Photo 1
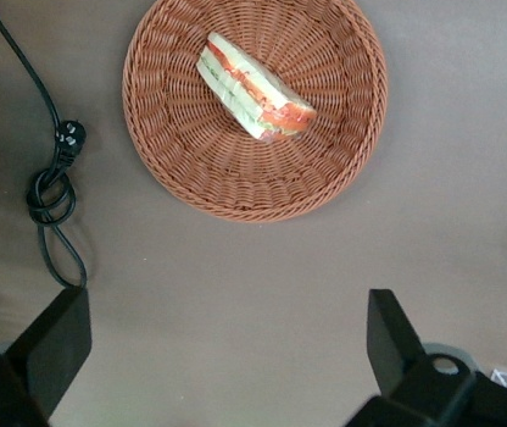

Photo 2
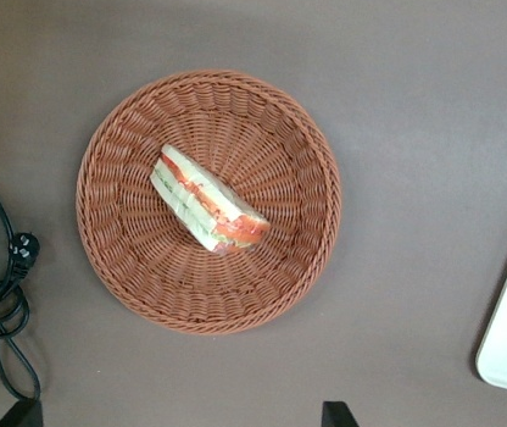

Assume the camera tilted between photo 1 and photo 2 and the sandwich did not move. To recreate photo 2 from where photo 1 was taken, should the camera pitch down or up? up
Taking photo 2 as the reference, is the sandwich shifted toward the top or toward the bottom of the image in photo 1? toward the top
